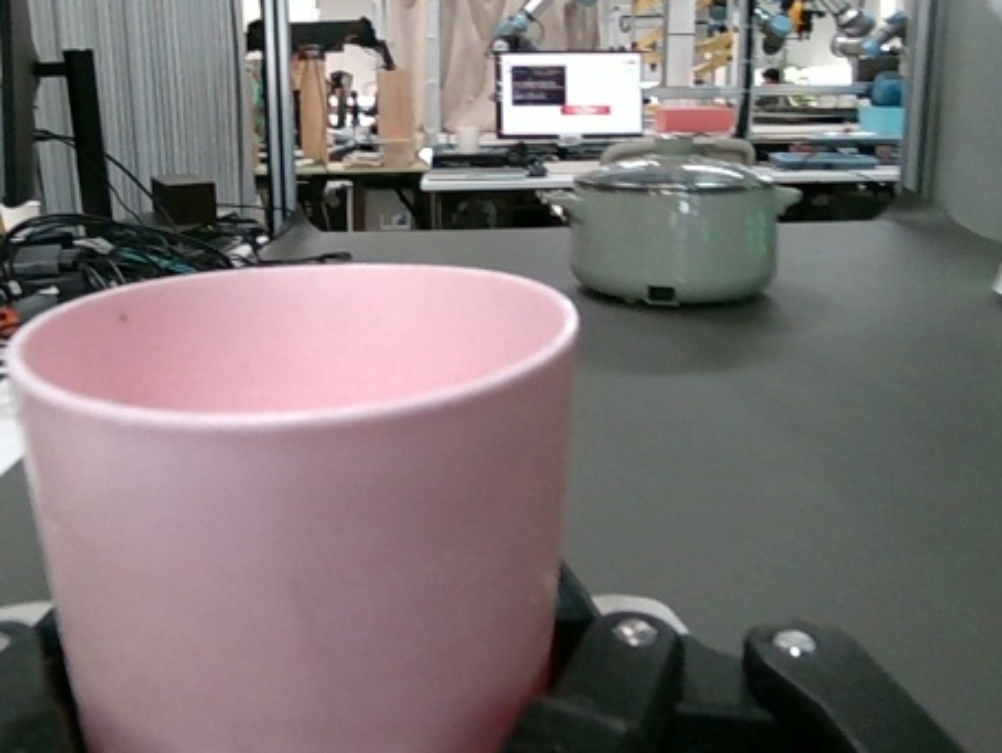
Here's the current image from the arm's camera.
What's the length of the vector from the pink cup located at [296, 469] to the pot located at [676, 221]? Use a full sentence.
The real-world distance between the pink cup located at [296, 469] and the pot located at [676, 221] is approximately 920 mm.
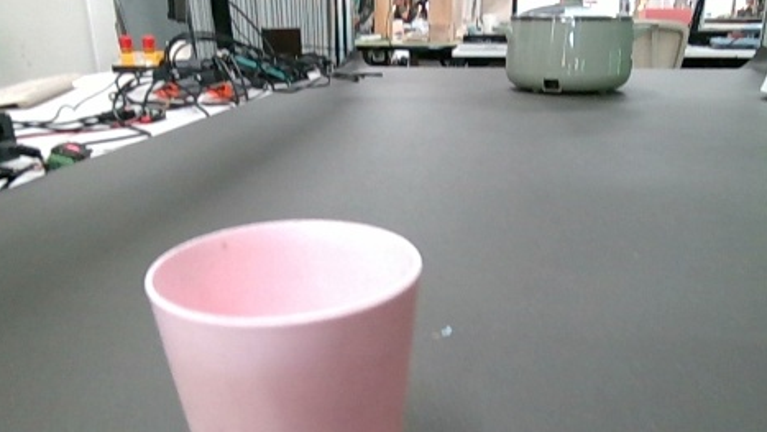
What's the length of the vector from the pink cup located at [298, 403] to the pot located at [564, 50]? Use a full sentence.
The real-world distance between the pink cup located at [298, 403] and the pot located at [564, 50] is approximately 1139 mm.
